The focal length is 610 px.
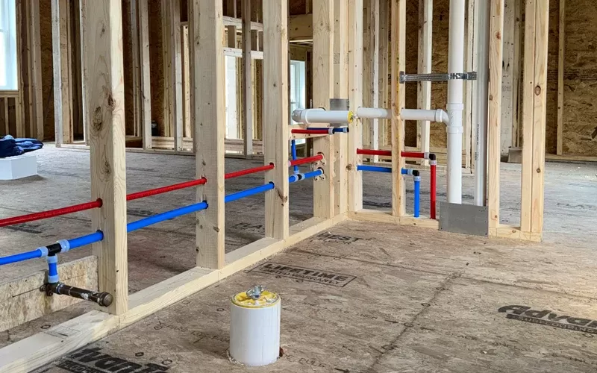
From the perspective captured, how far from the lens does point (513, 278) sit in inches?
119

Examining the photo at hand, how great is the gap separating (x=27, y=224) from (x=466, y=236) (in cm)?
292

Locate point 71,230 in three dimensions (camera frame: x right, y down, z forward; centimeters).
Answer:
(-147, 29, 393)

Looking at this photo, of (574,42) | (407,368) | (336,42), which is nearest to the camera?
(407,368)

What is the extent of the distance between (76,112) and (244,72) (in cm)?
463

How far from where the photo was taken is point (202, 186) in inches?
117

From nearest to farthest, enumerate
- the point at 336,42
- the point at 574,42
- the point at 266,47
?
the point at 266,47 < the point at 336,42 < the point at 574,42

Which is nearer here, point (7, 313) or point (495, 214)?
point (7, 313)

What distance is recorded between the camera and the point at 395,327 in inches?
93.4

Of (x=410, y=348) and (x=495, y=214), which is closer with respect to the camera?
(x=410, y=348)

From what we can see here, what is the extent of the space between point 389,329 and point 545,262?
139 centimetres

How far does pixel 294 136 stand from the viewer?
3.91m

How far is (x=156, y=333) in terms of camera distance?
7.59 feet

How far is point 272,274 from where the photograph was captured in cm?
311

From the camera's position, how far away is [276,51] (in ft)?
11.4

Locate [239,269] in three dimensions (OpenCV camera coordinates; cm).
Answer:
(-30, 43, 315)

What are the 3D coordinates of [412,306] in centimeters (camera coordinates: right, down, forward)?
(49, 52, 260)

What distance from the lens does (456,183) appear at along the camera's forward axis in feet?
12.9

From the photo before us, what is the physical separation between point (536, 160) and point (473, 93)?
10.4 ft

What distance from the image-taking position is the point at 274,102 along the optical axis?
11.5 ft

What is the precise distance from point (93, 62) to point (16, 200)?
128 inches

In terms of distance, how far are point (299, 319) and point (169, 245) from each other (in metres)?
1.42

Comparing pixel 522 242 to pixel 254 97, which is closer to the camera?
pixel 522 242
